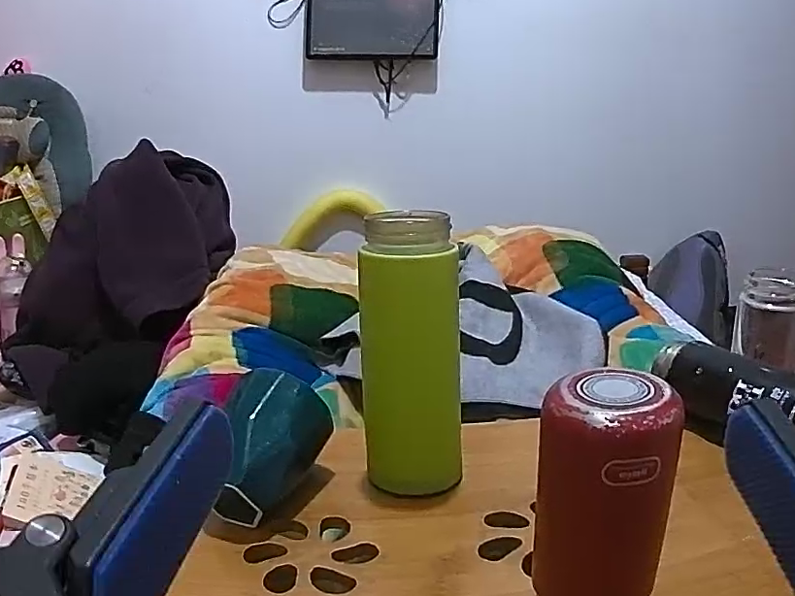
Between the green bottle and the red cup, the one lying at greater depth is the green bottle.
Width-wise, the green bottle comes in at 5.9 cm.
